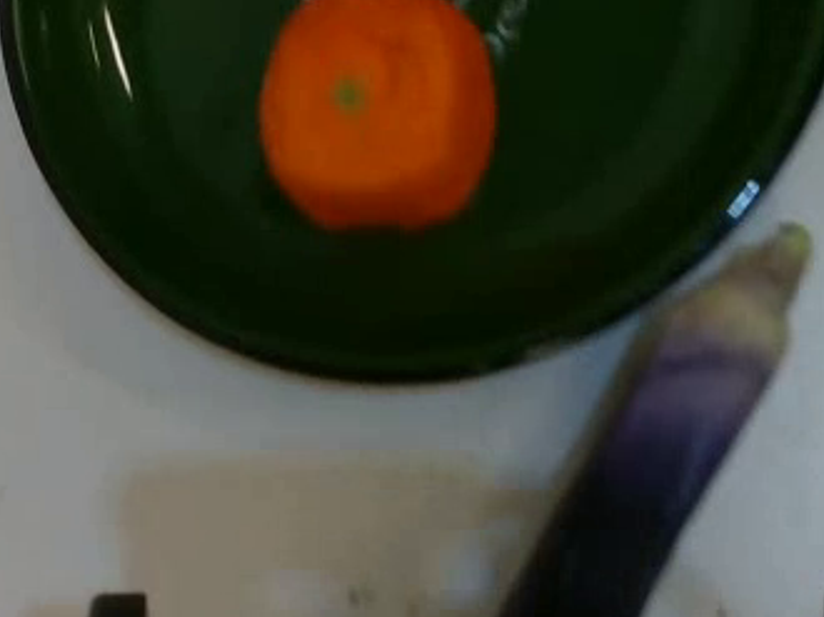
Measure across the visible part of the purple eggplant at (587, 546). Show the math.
Physical size ≈ 3.0 cm
Edge pixels: (545, 528), (659, 579)
Size in the image = √((659 − 545)² + (579 − 528)²) = 125 px
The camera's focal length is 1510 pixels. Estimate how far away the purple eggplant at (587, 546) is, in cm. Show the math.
Distance from the camera = focal length × physical size ÷ size in the image = 1510 × 3.0 ÷ 125 = 36.2 cm
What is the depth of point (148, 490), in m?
0.44
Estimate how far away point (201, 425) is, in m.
0.44
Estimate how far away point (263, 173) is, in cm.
43.4
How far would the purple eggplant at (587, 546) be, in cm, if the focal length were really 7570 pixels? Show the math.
Distance from the camera = focal length × physical size ÷ size in the image = 7570 × 3.0 ÷ 125 = 181.7 cm
